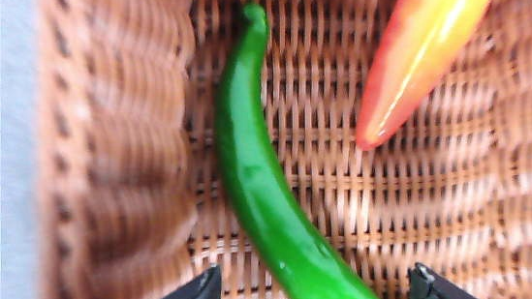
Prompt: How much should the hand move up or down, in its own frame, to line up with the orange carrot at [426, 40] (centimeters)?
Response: 6.7 centimeters up.

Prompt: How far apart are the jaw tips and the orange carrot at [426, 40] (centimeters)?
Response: Approximately 9.9 centimeters.

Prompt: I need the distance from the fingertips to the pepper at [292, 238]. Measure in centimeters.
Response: Approximately 2.7 centimeters.

